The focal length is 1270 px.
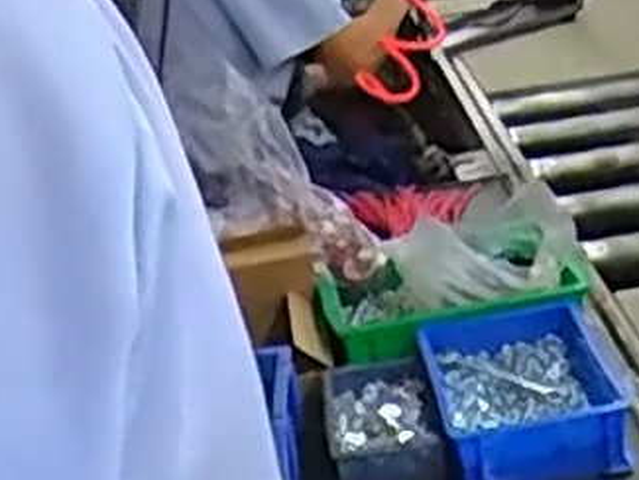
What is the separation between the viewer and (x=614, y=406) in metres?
1.019

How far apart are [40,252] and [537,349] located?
99.8 cm

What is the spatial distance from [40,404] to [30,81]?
45 millimetres

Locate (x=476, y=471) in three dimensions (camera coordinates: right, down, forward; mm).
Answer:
(127, 186, 1005)

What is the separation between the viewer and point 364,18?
7.948 ft

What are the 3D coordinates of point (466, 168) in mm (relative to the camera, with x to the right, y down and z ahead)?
(208, -101, 1783)

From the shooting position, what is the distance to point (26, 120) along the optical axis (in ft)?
0.581

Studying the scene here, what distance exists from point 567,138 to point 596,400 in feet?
2.904

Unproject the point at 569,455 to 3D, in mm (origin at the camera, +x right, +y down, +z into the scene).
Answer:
(206, 178, 1030)

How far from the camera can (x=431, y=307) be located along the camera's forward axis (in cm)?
121.6

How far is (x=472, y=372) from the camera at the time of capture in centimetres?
113.7

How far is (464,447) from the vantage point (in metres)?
1.010

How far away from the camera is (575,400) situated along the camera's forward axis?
107.4 centimetres

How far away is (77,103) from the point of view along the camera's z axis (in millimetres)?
183

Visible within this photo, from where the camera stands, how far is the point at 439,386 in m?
1.096

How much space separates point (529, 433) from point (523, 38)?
140.9 cm

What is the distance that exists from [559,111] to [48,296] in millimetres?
1876

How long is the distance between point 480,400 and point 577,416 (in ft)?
0.323
